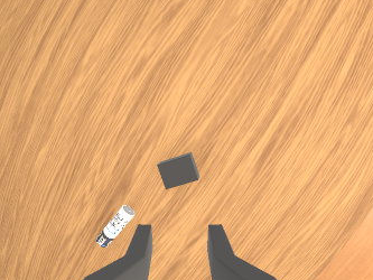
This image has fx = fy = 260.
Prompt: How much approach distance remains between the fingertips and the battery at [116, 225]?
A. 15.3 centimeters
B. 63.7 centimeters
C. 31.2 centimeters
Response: A.

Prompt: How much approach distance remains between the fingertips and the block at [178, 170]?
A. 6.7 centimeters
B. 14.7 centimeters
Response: B.

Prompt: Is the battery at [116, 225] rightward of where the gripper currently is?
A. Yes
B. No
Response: B.

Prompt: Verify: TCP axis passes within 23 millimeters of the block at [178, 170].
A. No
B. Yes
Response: B.

